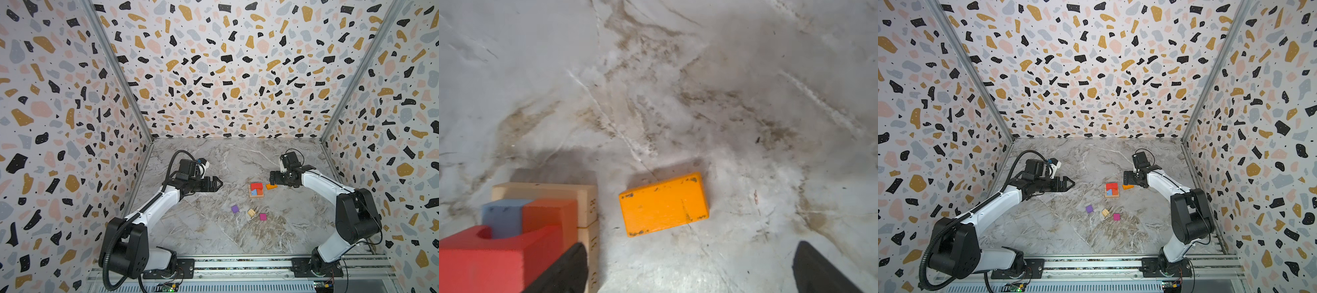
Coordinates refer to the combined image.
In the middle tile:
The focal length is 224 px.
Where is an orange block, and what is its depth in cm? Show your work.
Position in the image: (663, 203)
Opposite edges: (623, 215), (704, 194)
Size in pixels = √((704 − 623)² + (215 − 194)²) = 84 px
Actual size ≈ 5.8 cm
Distance from the camera = focal length × actual size / size in pixels = 224 × 5.8 / 84 = 15.5 cm
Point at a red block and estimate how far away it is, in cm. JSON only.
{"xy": [474, 268], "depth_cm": 11.1}
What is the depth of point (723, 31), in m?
0.163
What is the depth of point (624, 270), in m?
0.167
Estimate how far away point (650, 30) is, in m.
0.168
